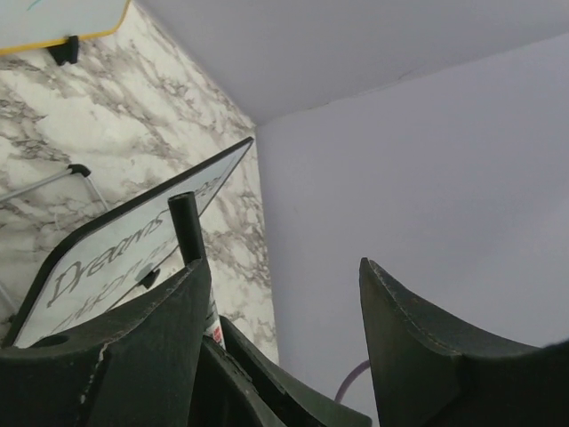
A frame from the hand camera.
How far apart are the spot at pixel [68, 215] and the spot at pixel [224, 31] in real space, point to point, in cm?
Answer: roughly 48.5 cm
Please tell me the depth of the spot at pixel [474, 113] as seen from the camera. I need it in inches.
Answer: roughly 34.2 in
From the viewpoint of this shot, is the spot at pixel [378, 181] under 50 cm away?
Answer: no
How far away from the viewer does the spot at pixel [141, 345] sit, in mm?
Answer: roughly 82 mm
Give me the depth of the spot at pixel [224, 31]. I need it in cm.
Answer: roughly 74.1 cm
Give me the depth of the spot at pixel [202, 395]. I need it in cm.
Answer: roughly 20.1 cm
